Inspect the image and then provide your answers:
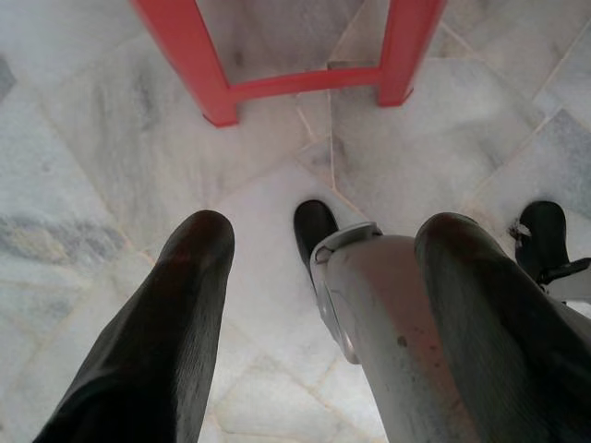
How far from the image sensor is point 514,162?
23.95 inches

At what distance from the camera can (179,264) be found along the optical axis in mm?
74

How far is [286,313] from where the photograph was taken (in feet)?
2.08

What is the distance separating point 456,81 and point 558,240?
0.30 meters

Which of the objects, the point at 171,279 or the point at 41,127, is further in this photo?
the point at 41,127

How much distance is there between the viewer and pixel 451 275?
0.09 metres

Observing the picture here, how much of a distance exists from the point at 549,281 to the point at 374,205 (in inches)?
11.04

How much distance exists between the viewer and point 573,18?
0.59 metres

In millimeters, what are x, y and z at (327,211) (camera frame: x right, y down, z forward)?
(48, -18, 614)

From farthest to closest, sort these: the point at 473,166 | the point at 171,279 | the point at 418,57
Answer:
the point at 473,166, the point at 418,57, the point at 171,279

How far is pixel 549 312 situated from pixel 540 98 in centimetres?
68.0

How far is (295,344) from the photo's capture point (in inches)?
25.10

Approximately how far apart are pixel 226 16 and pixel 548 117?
0.55m

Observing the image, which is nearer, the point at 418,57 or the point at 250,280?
the point at 418,57

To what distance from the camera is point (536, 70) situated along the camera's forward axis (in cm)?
60.0

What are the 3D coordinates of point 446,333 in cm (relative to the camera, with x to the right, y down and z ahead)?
(3.6, 2.7, 9.0)

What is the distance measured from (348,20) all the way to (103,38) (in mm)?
412

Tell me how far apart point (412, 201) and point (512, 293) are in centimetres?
57.4

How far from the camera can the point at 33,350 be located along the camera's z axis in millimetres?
666

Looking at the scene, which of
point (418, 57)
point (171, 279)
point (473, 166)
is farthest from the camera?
point (473, 166)

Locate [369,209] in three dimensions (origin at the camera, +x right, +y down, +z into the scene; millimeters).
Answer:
(119, -22, 621)

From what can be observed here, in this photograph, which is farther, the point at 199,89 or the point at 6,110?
the point at 6,110

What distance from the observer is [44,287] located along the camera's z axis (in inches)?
25.88
